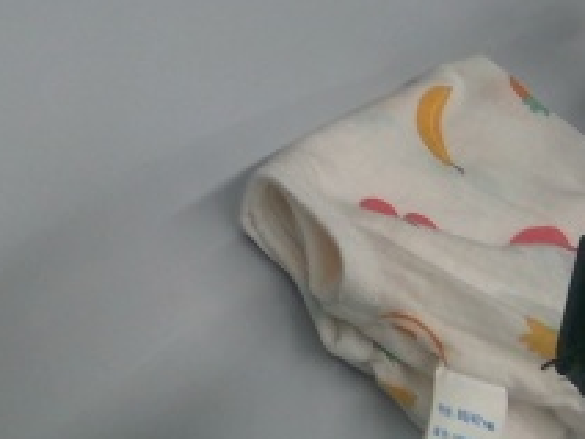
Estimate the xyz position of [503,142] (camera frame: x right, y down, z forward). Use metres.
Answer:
(0.086, -0.032, 0.261)

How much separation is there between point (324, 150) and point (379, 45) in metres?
0.117

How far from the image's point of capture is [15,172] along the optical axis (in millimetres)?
191

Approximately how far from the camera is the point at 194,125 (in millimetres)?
230

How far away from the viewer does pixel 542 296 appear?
0.634 feet

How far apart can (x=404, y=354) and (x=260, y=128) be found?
10.8cm

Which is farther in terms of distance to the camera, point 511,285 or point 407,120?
point 407,120

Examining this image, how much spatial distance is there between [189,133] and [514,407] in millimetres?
143

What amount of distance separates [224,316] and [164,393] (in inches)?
1.22

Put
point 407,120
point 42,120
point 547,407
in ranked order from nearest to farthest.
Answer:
point 547,407
point 42,120
point 407,120

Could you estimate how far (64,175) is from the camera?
19.7cm

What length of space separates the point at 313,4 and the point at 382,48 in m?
0.042

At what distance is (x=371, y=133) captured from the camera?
0.230m

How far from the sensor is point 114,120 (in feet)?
0.718

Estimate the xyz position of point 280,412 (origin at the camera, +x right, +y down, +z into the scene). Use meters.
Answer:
(-0.004, 0.055, 0.172)

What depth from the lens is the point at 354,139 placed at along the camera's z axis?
223 mm

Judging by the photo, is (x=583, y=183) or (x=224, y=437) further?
(x=583, y=183)

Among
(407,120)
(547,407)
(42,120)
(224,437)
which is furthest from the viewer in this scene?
(407,120)

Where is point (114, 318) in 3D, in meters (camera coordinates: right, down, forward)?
(-0.053, 0.029, 0.172)

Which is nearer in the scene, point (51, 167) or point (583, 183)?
point (51, 167)

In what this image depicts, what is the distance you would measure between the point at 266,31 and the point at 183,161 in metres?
0.097

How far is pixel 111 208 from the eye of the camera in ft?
0.636

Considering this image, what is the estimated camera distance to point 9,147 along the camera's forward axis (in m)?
0.196
